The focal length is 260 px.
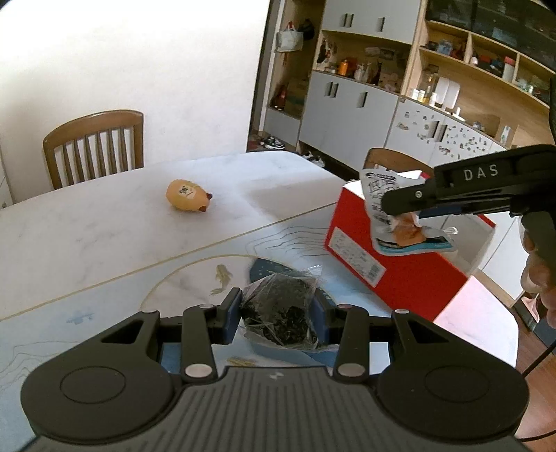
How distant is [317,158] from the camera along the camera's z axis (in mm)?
2578

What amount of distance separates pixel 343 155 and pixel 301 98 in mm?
826

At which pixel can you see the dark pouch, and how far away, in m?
(281, 309), 0.125 m

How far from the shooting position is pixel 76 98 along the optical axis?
674mm

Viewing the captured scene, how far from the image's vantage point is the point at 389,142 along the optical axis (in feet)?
6.20

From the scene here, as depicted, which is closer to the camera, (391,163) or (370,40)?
(391,163)

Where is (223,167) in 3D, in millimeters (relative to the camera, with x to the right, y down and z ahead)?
(-119, -144, 552)

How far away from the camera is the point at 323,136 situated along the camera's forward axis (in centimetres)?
239.3

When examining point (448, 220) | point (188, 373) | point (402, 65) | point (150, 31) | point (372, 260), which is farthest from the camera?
point (402, 65)

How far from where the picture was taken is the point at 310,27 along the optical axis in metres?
2.22

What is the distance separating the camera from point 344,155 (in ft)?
7.47

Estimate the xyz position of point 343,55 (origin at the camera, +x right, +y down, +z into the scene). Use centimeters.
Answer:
(67.9, -182.4, 215.5)

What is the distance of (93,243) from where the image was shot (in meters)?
0.30

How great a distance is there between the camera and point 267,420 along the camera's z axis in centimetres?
4.3

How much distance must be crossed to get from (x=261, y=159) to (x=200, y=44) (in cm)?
75.6

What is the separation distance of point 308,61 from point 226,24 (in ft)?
5.92

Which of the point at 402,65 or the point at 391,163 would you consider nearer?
the point at 391,163

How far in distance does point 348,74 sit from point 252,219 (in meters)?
2.45
